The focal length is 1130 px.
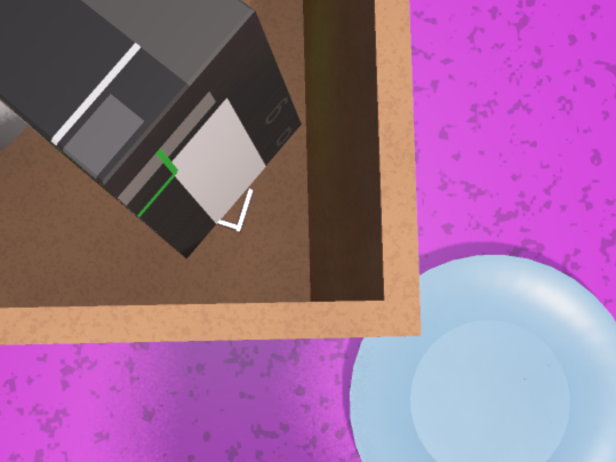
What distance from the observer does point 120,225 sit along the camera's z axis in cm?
54.8

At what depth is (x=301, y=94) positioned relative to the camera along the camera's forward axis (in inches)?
22.16

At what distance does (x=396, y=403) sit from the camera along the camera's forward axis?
1.794 ft

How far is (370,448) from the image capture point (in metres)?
0.538

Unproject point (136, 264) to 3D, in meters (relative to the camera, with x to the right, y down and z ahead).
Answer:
(-0.084, 0.016, 0.547)

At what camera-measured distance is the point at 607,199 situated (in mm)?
576

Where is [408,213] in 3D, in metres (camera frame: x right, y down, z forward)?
(0.030, -0.005, 0.341)

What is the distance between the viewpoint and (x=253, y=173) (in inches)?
14.57

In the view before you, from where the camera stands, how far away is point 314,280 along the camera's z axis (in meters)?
0.532

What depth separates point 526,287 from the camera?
0.555 meters

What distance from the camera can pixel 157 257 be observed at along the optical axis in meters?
0.548
